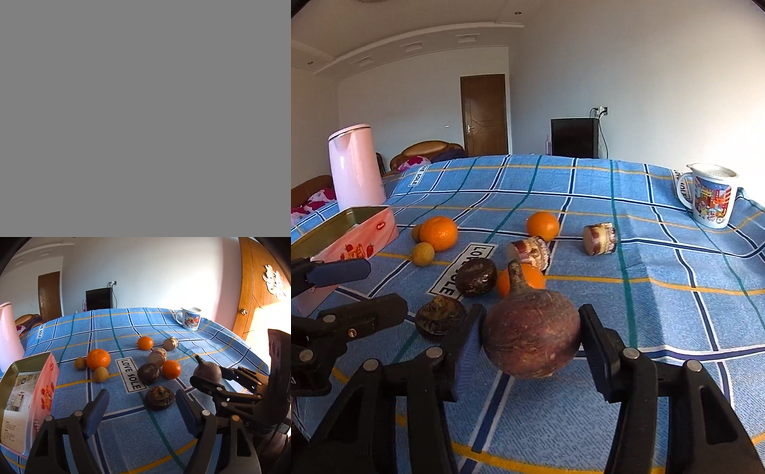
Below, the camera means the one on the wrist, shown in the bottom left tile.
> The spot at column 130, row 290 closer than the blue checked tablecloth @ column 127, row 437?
no
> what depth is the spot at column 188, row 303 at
approx. 101.4 centimetres
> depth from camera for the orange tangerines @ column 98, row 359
approx. 18.8 centimetres
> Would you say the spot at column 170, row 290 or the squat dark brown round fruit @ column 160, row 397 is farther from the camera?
the spot at column 170, row 290
